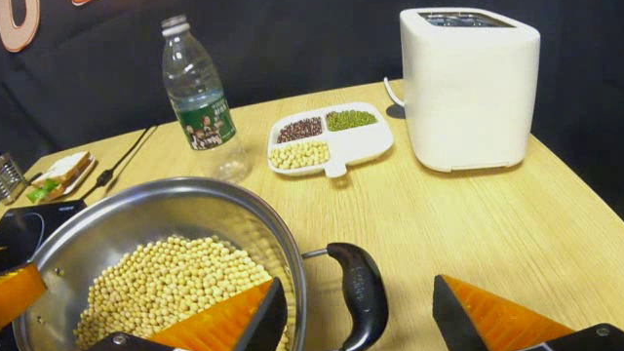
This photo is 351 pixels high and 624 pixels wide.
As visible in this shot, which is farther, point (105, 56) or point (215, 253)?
point (105, 56)

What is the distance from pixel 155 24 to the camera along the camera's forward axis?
51.3 centimetres

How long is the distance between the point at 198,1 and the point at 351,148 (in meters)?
0.46

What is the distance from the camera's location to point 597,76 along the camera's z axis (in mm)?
404

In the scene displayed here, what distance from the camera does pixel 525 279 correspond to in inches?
6.77

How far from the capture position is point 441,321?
0.13 metres

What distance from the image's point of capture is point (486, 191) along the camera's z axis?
25.6 cm

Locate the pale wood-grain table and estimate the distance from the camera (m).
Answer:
(509, 221), 0.219 m

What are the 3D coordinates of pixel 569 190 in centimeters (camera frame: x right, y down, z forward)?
(24.0, 2.3, 22.2)

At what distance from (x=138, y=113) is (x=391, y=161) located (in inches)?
23.54

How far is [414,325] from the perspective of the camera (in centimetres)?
17.3

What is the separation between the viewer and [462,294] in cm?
11.6

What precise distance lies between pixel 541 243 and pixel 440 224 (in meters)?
0.09

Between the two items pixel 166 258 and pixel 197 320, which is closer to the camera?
pixel 197 320

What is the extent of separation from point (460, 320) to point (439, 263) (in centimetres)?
10.8

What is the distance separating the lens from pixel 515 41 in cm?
18.3

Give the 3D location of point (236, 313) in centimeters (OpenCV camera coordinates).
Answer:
(-3.3, 6.6, 11.8)

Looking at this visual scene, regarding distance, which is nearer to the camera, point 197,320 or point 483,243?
point 197,320
